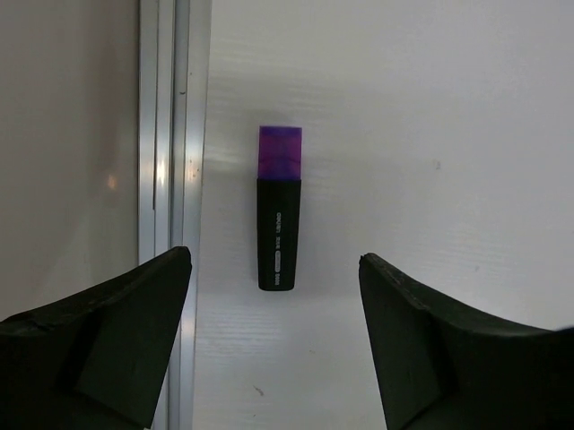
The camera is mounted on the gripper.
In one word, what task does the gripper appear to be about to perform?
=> Grasping
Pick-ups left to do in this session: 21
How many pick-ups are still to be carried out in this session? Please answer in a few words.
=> 21 pick-ups
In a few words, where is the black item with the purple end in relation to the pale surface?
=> On the pale surface
From this vantage point, how far off is the point at 380,341 (inches)?
=> 4.5
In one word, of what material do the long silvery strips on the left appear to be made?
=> Metal
